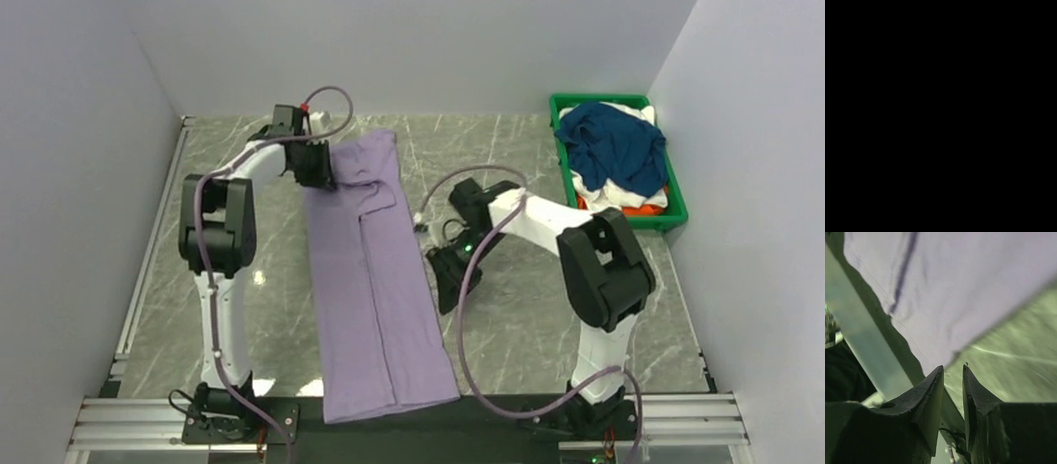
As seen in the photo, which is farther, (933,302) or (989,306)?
(933,302)

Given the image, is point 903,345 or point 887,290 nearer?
point 887,290

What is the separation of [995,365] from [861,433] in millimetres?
162

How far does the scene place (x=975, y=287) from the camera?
0.160 metres

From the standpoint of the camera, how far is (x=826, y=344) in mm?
929

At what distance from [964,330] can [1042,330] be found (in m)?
0.084

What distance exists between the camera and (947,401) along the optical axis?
31.8 cm

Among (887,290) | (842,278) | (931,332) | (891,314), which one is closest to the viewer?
(931,332)

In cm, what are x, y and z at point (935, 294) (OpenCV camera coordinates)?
(-0.6, -5.8, 20.8)

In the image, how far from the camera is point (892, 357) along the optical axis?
424mm

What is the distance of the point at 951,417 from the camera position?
34.0 cm

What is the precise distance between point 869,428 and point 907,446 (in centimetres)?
2.5

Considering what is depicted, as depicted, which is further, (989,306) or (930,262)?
(930,262)

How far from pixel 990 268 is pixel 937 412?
0.112 meters

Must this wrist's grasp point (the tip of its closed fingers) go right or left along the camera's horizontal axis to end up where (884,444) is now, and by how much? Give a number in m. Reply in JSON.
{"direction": "left", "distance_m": 0.025}

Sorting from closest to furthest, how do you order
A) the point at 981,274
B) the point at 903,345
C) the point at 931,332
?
the point at 981,274 < the point at 931,332 < the point at 903,345

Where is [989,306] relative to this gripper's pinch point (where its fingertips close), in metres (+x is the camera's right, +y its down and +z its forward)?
(0.032, -0.053, 0.009)

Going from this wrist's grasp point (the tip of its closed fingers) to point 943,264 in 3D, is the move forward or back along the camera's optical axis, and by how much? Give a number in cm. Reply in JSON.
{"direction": "forward", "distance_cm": 2.7}

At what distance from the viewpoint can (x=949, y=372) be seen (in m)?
0.269

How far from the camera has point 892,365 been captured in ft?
1.479

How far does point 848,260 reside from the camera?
35.2 centimetres

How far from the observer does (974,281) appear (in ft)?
0.518

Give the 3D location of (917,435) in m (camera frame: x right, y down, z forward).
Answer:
(-0.009, 0.034, 0.075)

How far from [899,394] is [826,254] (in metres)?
0.367

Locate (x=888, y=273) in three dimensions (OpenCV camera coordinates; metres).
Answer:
(-0.072, -0.102, 0.267)

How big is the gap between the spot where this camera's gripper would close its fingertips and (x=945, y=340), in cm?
9.0
